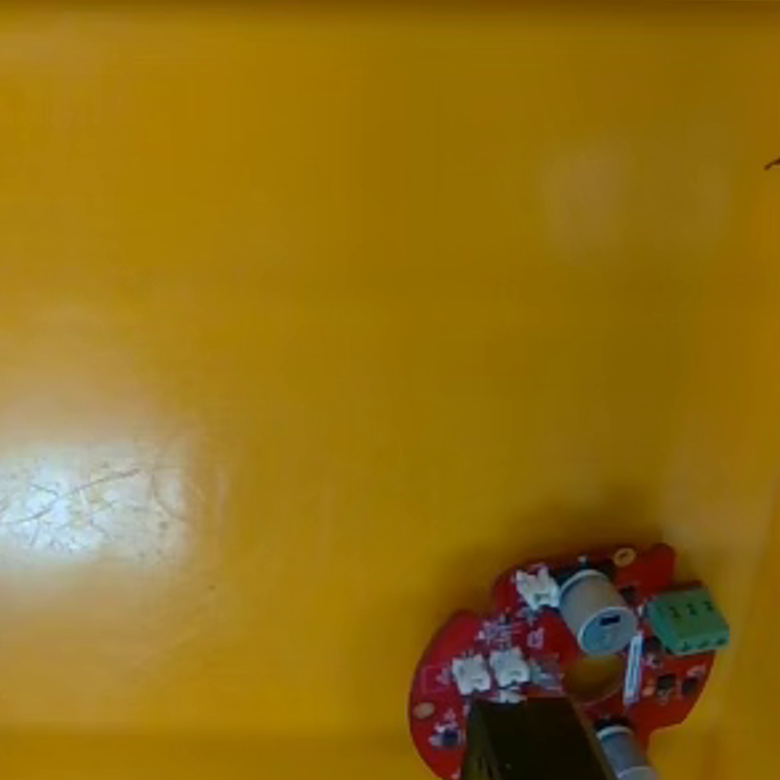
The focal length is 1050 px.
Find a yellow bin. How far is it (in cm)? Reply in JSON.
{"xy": [81, 208], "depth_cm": 24.5}
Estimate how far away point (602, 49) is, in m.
0.23
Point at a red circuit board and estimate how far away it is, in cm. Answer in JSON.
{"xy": [653, 688], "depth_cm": 29.7}
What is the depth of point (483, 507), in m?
0.28
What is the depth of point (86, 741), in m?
0.31
